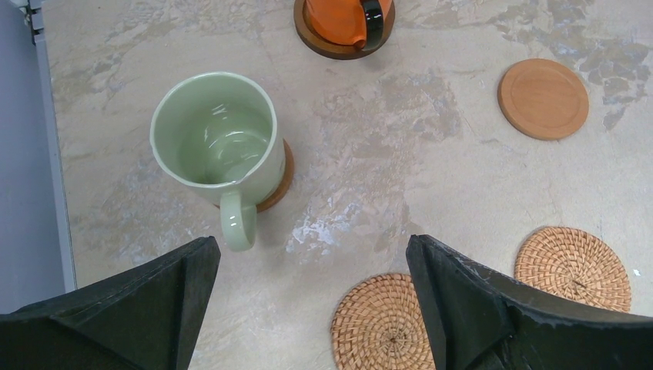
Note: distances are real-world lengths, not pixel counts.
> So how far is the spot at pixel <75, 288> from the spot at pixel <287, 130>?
9.3 inches
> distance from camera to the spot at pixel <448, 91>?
13.4 inches
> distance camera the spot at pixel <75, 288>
11.4 inches
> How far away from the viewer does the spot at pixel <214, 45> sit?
13.9 inches
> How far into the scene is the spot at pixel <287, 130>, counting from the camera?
12.9 inches
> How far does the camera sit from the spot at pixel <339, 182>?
12.4 inches
